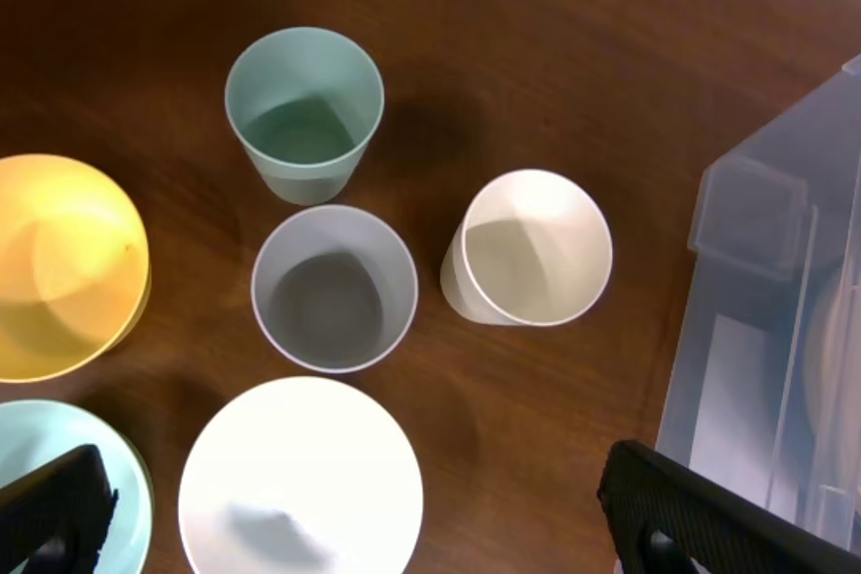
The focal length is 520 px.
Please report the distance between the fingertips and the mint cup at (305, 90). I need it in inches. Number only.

10.0

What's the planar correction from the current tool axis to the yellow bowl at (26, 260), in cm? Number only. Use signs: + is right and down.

-19.8, 4.7

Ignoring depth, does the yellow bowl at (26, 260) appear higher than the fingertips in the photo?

yes

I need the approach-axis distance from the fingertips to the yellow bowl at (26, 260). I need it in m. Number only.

0.208

